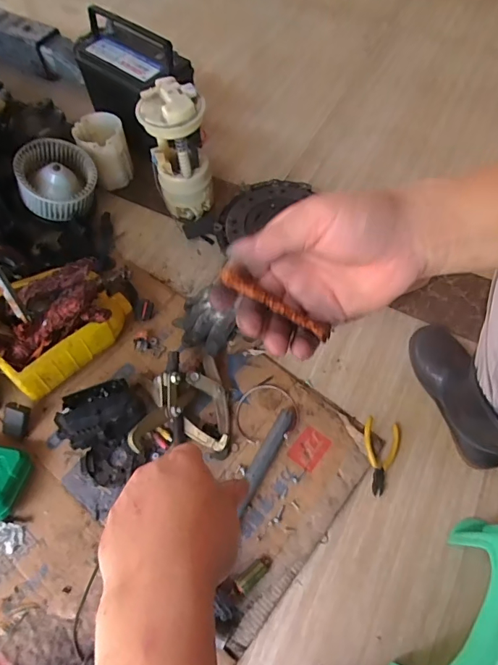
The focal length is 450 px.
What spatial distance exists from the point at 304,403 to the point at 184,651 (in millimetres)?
578

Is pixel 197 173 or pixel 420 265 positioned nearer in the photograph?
pixel 420 265

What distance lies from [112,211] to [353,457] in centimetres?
70.6

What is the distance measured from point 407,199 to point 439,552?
0.570 metres

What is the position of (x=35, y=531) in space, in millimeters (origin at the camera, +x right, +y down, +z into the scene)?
(-317, 295, 668)

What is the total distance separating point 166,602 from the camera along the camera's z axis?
0.205 metres

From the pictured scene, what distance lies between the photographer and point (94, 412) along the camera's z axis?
0.687 meters

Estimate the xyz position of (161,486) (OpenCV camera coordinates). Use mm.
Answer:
(-51, 90, 262)

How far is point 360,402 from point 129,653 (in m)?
0.617

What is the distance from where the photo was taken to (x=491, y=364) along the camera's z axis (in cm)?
53.8

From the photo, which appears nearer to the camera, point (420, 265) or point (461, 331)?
point (420, 265)

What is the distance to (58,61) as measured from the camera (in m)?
1.188

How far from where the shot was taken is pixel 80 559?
0.644 metres

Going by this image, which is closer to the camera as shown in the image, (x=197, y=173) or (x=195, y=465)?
(x=195, y=465)

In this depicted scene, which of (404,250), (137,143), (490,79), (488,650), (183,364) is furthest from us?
(490,79)

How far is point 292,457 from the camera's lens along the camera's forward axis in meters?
0.709

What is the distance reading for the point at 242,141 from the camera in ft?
3.688

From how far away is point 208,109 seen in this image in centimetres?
116.3

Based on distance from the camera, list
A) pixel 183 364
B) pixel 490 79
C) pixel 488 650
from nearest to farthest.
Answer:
1. pixel 488 650
2. pixel 183 364
3. pixel 490 79

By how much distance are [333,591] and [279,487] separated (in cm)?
15.5

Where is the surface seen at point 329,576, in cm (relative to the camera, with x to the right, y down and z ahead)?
(11.3, 34.2, 63.0)

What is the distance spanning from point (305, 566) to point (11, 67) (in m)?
1.458

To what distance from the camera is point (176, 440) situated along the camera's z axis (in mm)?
723
